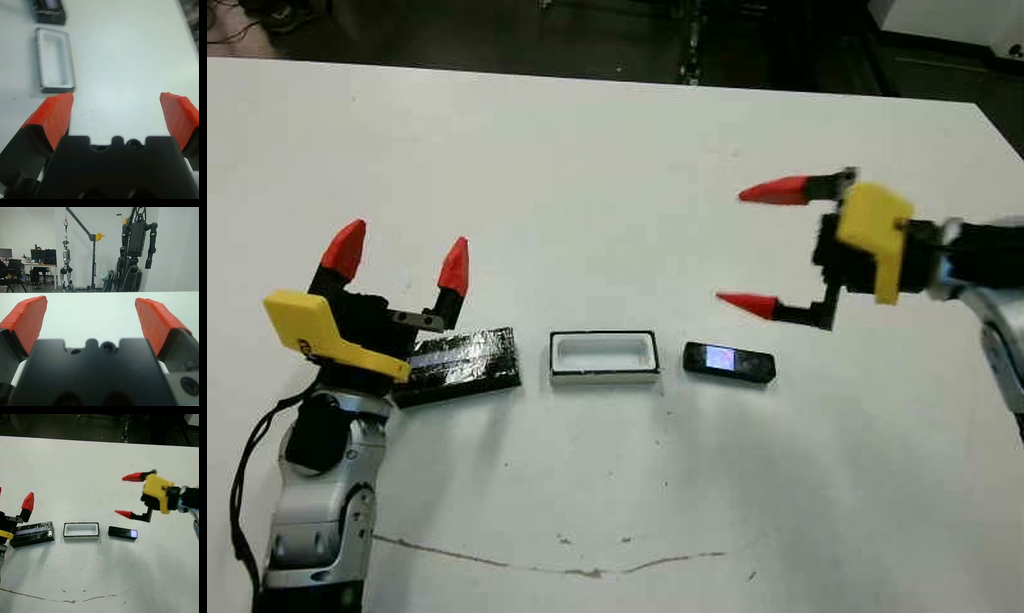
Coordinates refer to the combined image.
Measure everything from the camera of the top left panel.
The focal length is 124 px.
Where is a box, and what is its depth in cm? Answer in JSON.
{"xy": [55, 60], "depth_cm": 20.7}
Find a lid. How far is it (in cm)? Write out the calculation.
Position in the image: (49, 10)
Edges: (32, 12), (64, 12)
Apparent span = 64 - 32 = 32 px
Physical span ≈ 5.3 cm
Distance = focal length · physical span / apparent span = 124 · 5.3 / 32 = 20.5 cm
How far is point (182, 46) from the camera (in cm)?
52.8
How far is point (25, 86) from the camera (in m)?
0.18
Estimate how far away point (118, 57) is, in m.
0.30
